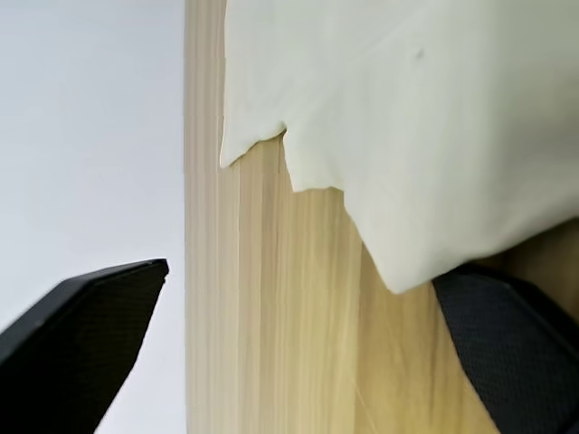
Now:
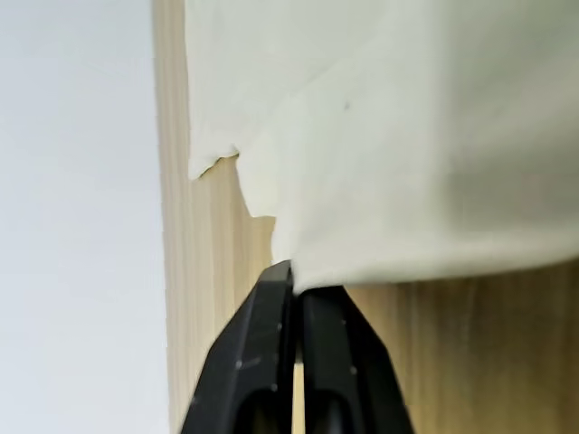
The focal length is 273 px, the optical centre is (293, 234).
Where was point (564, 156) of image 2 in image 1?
out of view
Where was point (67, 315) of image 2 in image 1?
hidden
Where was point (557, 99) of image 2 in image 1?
out of view
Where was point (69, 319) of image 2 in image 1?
hidden
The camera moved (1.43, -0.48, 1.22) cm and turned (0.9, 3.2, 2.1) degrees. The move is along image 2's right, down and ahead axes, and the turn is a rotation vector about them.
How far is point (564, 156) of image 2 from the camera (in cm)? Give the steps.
In image 1: out of view, so can't triangulate
Depth ≈ 7.2 cm
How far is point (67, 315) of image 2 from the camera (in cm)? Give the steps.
In image 1: hidden, so can't triangulate
Depth ≈ 51.5 cm
